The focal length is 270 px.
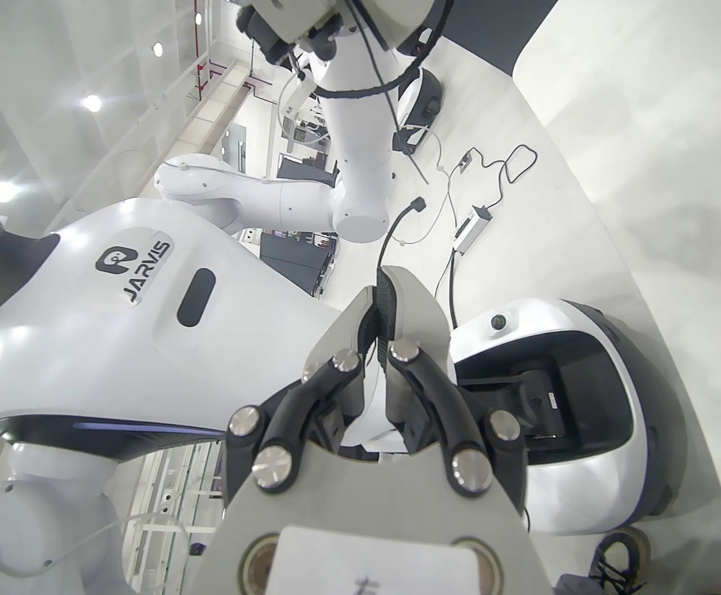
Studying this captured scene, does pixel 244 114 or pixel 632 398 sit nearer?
pixel 632 398

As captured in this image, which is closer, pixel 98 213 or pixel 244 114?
pixel 98 213

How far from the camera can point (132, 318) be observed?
0.228 metres

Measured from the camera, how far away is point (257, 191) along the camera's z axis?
17.73 inches

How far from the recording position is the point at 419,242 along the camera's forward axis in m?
2.111

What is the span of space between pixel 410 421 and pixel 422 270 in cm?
193.3

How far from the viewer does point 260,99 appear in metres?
5.437

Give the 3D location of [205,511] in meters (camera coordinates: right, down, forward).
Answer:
(-2.506, 3.365, 3.702)

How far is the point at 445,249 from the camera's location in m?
1.761

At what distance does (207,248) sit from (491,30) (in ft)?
5.201

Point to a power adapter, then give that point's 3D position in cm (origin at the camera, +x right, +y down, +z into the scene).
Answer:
(476,217), at (53.3, -34.8, 140.5)

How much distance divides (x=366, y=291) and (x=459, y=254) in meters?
1.567

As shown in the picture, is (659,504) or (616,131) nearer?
(616,131)

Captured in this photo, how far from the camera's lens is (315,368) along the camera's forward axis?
3.32 inches

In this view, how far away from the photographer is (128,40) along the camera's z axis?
3.145m

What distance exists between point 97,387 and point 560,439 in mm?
884

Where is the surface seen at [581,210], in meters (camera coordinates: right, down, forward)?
(0.767, -0.275, 1.001)

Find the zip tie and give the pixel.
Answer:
[390, 237]

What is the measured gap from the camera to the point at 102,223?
0.876ft
